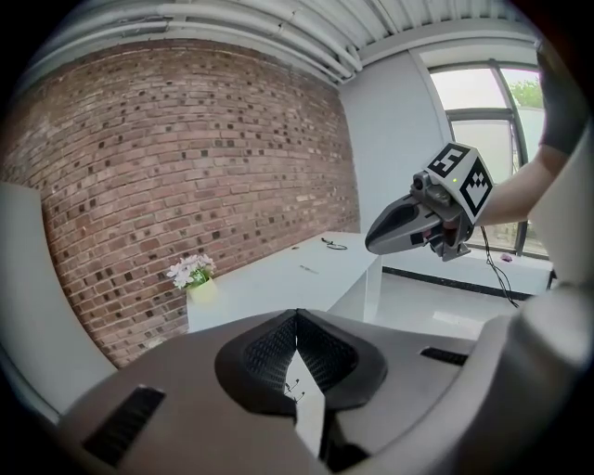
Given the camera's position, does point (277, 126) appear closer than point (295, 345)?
No

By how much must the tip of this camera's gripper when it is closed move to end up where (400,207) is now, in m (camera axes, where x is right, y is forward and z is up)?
(0.156, 0.082, 0.102)

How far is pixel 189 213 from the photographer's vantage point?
0.65 m

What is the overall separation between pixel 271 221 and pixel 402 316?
142.5 centimetres

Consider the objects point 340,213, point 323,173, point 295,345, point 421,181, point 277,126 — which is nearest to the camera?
point 295,345

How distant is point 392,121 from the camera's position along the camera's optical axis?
1146mm

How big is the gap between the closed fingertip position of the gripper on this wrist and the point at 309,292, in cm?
44.7

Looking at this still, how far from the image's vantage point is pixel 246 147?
801 millimetres

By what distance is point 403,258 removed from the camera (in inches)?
60.77

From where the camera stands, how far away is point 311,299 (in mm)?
488

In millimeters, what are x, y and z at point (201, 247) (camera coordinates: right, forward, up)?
(-542, 710, -52)

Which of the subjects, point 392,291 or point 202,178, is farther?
point 392,291

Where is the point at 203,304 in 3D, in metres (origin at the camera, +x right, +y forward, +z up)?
(-0.405, 0.509, -0.289)

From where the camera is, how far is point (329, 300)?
0.47m

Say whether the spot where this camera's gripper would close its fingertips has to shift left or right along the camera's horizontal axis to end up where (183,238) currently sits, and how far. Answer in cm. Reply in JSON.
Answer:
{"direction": "left", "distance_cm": 62.5}

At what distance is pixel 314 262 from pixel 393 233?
2.060 feet

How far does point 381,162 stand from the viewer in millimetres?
1414

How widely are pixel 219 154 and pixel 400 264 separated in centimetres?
219.3

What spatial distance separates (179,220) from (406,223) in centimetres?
90.3

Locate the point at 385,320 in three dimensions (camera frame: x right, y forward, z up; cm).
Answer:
(79.5, 103.8, -74.5)

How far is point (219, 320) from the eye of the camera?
421mm

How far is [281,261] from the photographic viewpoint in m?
0.85

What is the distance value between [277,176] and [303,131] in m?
0.56

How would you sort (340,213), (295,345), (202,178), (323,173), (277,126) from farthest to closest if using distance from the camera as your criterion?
(340,213), (323,173), (277,126), (202,178), (295,345)

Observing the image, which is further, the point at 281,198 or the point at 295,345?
the point at 281,198

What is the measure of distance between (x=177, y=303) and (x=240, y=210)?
68.6 cm

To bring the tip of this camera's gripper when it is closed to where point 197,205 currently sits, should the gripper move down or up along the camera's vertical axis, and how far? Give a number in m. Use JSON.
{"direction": "up", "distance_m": 0.234}
